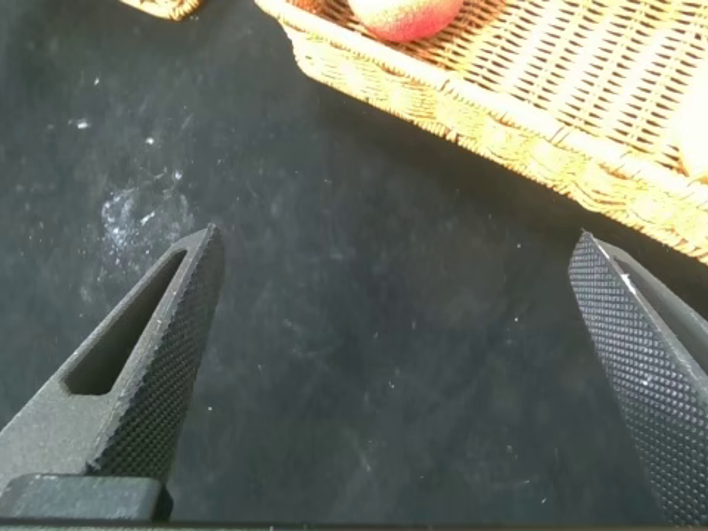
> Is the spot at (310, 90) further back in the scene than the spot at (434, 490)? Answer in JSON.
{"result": true}
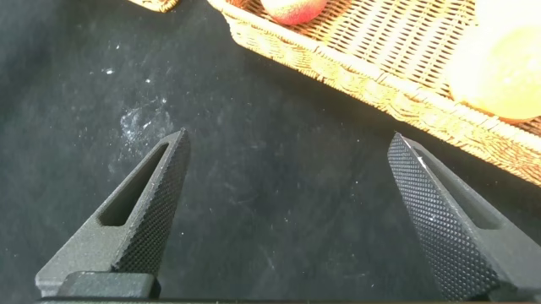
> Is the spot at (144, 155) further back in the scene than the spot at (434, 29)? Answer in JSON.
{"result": true}
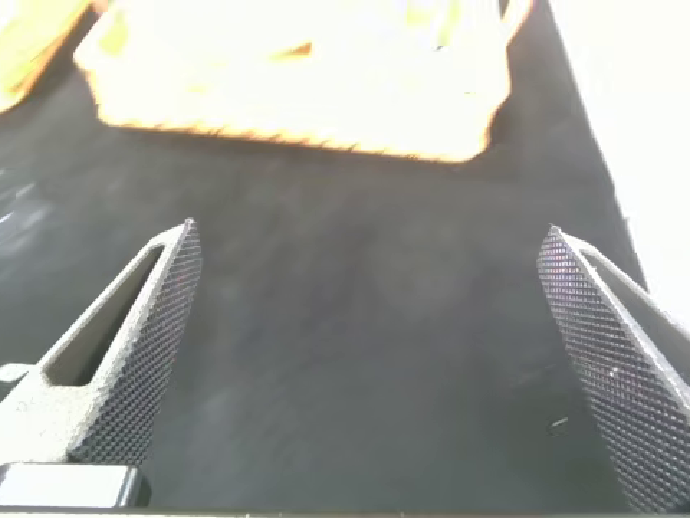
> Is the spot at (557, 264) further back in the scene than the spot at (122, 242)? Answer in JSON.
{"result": false}
